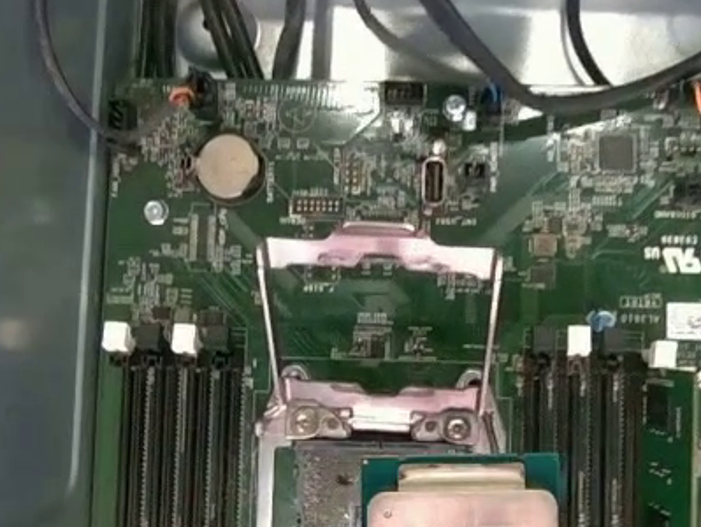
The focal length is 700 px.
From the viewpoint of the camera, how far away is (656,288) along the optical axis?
0.685 feet

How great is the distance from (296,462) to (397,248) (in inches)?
2.85

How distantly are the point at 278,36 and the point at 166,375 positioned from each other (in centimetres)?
12.2

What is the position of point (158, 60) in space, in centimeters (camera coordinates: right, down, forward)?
(-6.5, -7.0, 25.0)

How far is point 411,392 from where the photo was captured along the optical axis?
0.210 metres

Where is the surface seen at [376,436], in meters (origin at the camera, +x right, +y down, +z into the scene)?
(0.008, 0.052, 0.209)

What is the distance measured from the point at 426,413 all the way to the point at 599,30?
0.142 m

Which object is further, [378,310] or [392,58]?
[392,58]

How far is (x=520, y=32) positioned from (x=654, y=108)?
0.053 metres

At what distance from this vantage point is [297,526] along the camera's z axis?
21.1 centimetres

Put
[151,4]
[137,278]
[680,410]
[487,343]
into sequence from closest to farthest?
[680,410] → [487,343] → [137,278] → [151,4]

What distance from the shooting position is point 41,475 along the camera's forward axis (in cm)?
20.1

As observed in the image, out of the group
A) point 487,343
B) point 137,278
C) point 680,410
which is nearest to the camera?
point 680,410

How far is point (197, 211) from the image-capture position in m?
0.229

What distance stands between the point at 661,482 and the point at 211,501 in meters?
0.133

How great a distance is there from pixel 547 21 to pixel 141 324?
6.51 inches

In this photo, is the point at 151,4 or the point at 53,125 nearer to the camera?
the point at 53,125

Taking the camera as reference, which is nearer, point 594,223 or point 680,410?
point 680,410

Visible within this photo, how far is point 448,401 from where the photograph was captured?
20.9cm

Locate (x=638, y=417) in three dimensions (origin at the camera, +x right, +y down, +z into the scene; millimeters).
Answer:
(86, 46, 198)

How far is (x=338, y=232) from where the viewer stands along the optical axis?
220 millimetres

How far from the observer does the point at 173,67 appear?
0.828ft

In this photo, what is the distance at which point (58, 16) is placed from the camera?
20.9 centimetres
